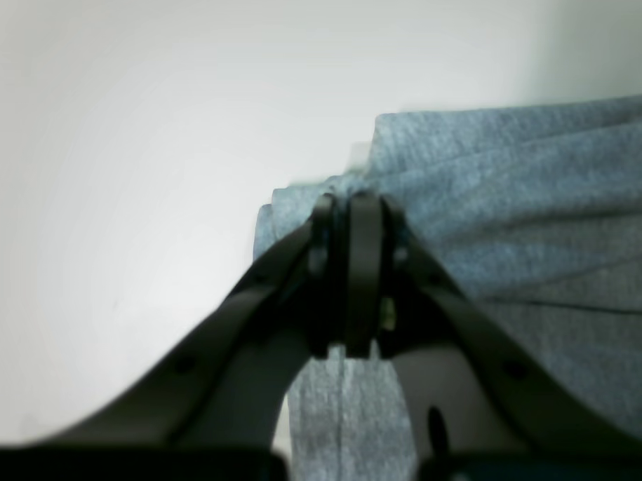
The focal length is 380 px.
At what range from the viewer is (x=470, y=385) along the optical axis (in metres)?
0.062

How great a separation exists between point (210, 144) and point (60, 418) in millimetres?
169

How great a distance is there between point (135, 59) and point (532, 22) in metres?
0.204

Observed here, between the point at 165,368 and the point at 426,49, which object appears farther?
the point at 426,49

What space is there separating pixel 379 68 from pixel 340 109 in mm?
28

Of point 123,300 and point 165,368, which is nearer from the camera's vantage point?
point 165,368

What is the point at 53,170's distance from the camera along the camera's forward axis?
0.211 metres

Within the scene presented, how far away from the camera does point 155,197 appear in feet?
0.676

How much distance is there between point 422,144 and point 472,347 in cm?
12.5

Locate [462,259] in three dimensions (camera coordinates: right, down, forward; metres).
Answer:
(0.063, 0.008, 0.164)

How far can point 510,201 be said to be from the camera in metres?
0.165

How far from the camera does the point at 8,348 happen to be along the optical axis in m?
0.219

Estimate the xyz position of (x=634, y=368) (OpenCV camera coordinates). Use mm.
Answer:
(141, 58, 157)

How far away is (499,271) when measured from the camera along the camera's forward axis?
6.35 inches

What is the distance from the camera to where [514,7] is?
0.185 metres

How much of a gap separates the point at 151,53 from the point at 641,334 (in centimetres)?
27.3

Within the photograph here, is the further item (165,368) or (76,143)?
(76,143)

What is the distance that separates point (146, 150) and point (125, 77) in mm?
38

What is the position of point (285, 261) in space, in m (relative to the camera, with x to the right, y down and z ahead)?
(-0.008, 0.005, 0.096)

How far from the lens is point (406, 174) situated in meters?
0.168

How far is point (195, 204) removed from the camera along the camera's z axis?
0.204 m
